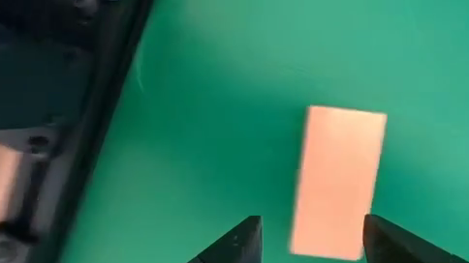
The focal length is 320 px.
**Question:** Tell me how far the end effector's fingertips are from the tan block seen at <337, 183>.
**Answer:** roughly 0.022 meters

